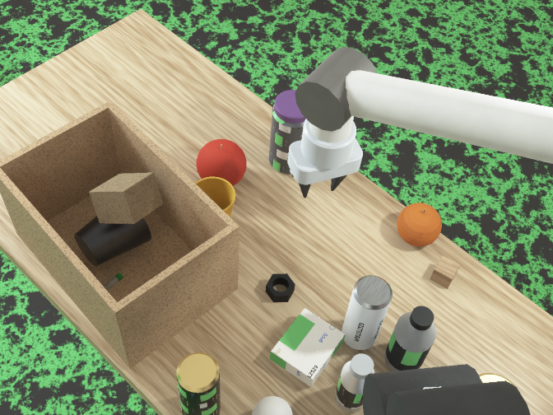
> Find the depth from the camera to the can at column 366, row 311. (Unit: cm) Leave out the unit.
97.7
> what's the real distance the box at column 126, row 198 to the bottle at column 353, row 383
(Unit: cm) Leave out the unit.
39.2
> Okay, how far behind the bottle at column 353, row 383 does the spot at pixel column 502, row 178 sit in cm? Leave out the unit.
125.0
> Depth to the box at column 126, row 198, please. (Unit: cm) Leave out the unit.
100.4
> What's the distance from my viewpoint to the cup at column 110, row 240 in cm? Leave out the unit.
108.4
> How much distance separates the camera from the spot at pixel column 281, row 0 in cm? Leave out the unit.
263.1
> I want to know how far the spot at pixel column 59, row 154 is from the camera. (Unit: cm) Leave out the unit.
109.3
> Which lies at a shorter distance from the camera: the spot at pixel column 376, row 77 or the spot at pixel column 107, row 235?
spot at pixel column 376, row 77
